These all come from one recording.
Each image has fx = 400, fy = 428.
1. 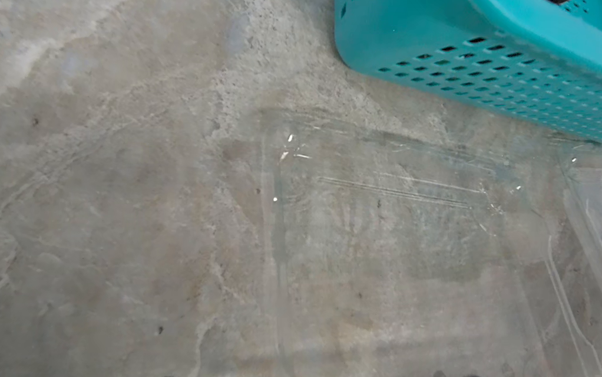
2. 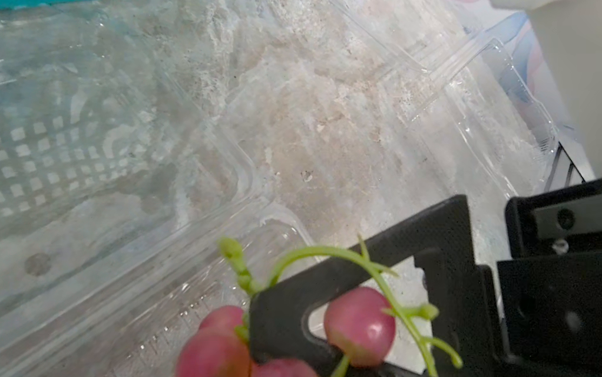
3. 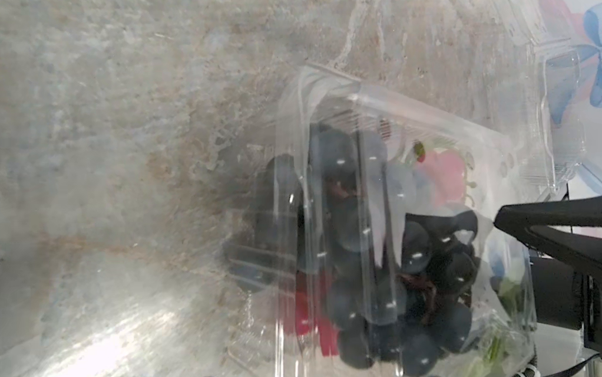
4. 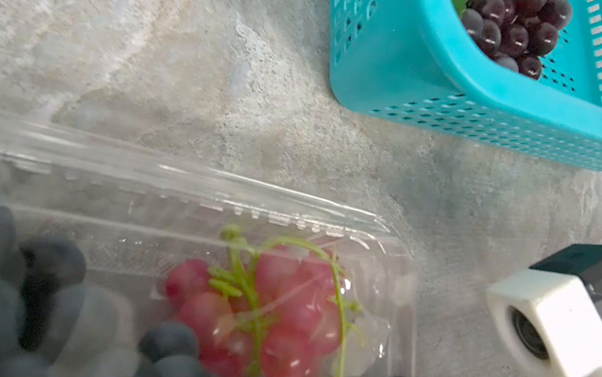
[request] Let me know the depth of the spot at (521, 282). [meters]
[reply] It's 0.141 metres away.
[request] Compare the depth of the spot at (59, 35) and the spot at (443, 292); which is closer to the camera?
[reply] The spot at (59, 35), by the look of it.
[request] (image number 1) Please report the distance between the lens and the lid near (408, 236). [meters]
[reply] Somewhere near 0.205 metres.
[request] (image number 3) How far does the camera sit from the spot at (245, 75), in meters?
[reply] Roughly 0.184 metres from the viewpoint.
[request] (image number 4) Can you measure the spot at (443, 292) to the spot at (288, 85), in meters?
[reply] That's roughly 0.144 metres.
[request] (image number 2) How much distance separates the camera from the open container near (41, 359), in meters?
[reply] It's about 0.160 metres away.
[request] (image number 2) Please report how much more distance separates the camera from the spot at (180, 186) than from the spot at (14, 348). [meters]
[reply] Around 0.056 metres, I think.
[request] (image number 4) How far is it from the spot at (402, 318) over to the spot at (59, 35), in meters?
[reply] Around 0.201 metres, point to point.
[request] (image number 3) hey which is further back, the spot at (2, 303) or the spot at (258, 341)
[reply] I'd go with the spot at (258, 341).
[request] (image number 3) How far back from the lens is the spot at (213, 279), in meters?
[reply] 0.173 metres, roughly.
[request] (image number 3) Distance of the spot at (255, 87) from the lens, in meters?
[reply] Roughly 0.188 metres from the viewpoint.
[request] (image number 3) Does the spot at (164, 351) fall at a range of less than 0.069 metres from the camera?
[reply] no
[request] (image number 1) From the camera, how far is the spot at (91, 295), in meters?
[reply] 0.140 metres from the camera.
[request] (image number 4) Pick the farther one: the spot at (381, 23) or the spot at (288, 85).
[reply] It's the spot at (288, 85).
